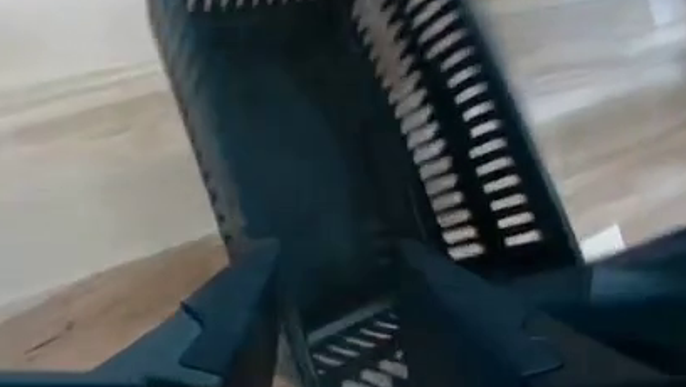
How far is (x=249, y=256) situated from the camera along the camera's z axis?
95 mm

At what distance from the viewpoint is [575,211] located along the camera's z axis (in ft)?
1.297

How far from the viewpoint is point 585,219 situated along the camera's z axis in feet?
1.314

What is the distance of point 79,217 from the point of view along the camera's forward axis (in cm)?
23.4

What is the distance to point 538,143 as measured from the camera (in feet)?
1.257

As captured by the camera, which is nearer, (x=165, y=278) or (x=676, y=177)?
(x=165, y=278)

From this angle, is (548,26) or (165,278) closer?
(165,278)

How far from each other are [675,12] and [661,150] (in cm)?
12.7

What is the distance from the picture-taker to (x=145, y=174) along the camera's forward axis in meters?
0.249

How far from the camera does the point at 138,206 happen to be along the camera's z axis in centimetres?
24.7

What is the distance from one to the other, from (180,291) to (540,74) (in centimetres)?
28.5

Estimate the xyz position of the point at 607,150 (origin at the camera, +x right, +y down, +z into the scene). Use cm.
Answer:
(19.5, -3.2, 41.9)

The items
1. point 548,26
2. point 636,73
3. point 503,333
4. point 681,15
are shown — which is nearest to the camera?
point 503,333

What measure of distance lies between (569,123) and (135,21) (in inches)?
11.87

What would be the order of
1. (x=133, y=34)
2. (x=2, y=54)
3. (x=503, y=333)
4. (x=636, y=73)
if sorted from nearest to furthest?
1. (x=503, y=333)
2. (x=2, y=54)
3. (x=133, y=34)
4. (x=636, y=73)

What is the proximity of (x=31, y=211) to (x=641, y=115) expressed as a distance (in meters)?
0.434

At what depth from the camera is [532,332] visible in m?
0.072

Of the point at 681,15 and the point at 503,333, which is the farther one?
the point at 681,15

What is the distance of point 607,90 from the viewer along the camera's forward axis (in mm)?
426

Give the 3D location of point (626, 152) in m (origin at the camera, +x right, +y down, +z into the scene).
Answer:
(0.214, -0.032, 0.430)

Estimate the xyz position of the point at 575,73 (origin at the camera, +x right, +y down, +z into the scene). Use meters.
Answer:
(0.169, -0.088, 0.408)

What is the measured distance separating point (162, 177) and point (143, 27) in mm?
73

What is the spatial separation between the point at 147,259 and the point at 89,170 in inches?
1.91
